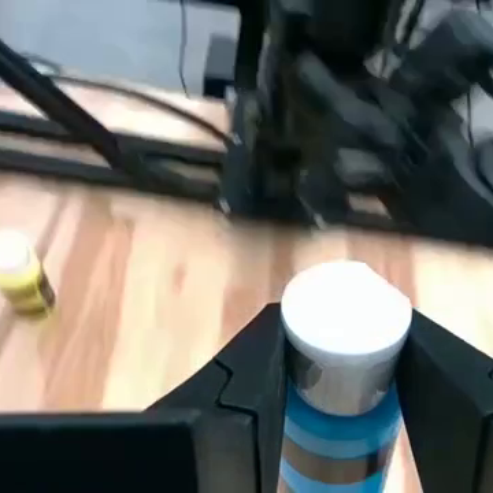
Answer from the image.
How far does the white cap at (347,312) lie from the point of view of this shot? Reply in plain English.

From the lens, the white cap at (347,312) is about 9.5 centimetres away.

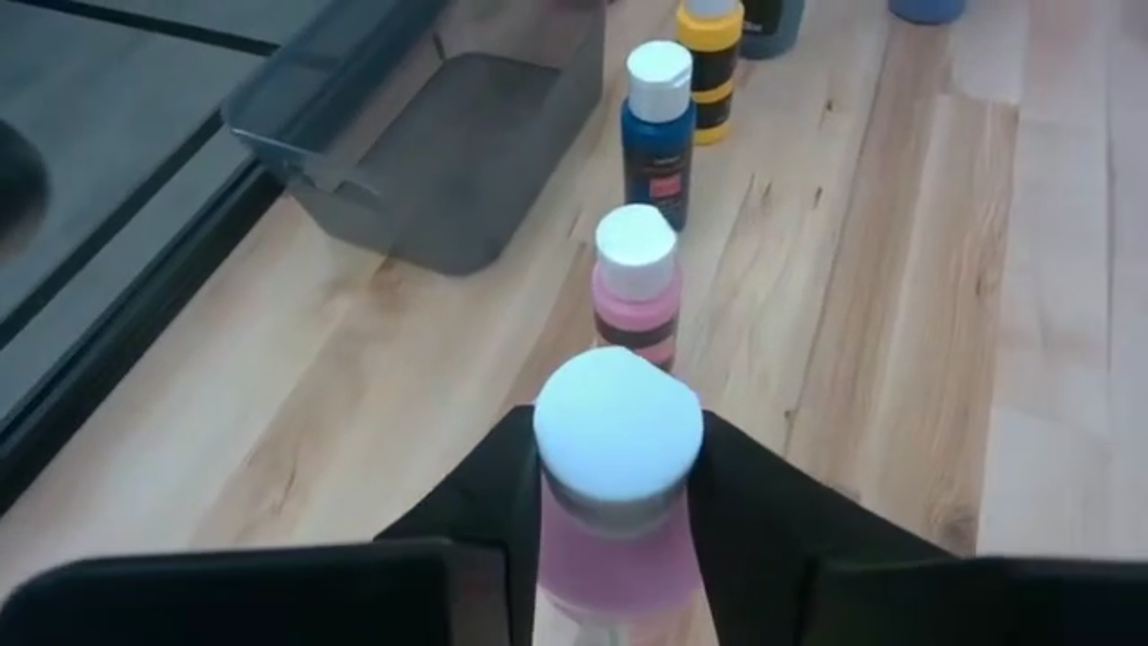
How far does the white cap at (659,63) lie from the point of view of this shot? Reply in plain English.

From the lens, the white cap at (659,63) is about 23.5 centimetres away.

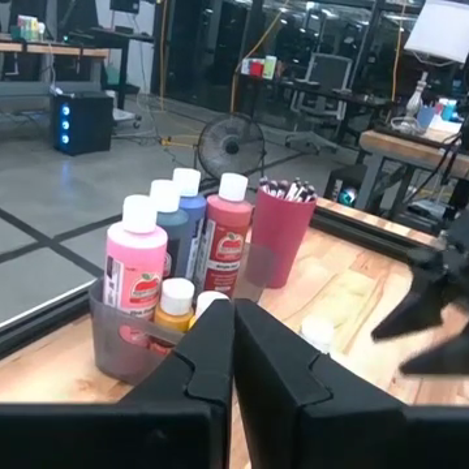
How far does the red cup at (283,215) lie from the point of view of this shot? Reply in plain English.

From the lens, the red cup at (283,215) is about 51.9 centimetres away.

